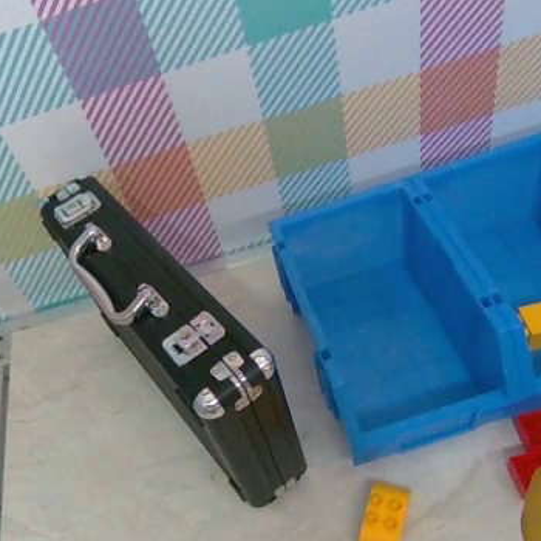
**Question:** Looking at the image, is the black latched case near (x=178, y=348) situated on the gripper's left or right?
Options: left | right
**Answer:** left

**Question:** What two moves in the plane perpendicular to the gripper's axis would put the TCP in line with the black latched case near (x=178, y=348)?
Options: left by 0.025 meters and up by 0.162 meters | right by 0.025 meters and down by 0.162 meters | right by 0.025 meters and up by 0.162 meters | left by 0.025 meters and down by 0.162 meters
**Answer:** left by 0.025 meters and down by 0.162 meters

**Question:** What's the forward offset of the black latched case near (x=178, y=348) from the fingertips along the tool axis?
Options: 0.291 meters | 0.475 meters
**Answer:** 0.291 meters

